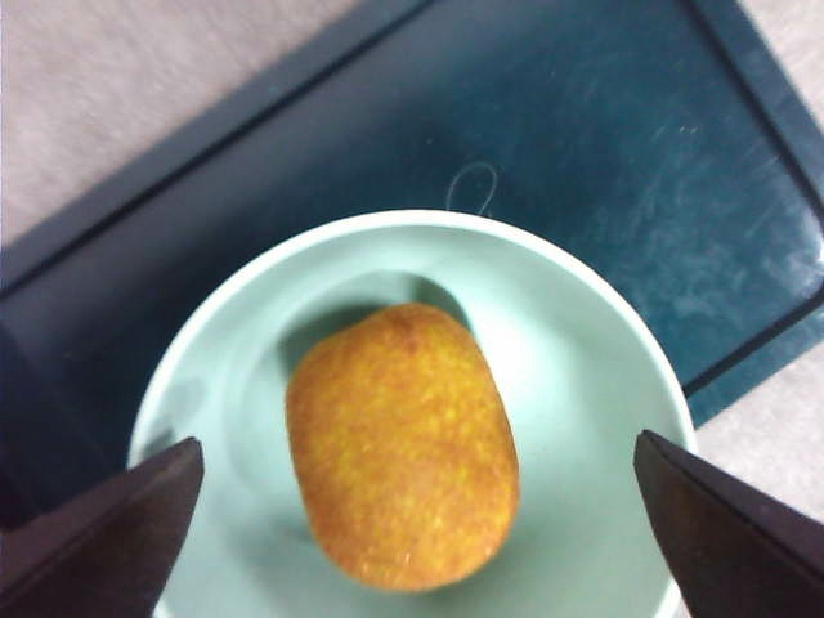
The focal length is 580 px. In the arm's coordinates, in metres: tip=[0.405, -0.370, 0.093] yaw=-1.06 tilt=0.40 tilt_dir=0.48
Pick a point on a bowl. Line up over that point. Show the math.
Bowl: pixel (585, 379)
Where the gripper would land: (425, 436)
Offset right in the picture ≈ 0.047 m
Offset up in the picture ≈ 0.012 m
Picture right, in the arm's axes = (cos(yaw), sin(yaw)) = (cos(-1.06), sin(-1.06)) = (0.489, -0.872)
Picture up, in the arm's axes = (-sin(yaw), cos(yaw)) = (0.872, 0.489)
Move = offset right · picture right + offset up · picture up = 0.047 · (0.489, -0.872) + 0.012 · (0.872, 0.489) = (0.033, -0.035) m
New position = tip + move = (0.405, -0.370) + (0.033, -0.035) = (0.438, -0.405) m
Length of the move = √(0.033² + (-0.035)²) = 0.048 m
Lined up before the move (within 0.02 m)? 0.048 ≥ 0.02, so no
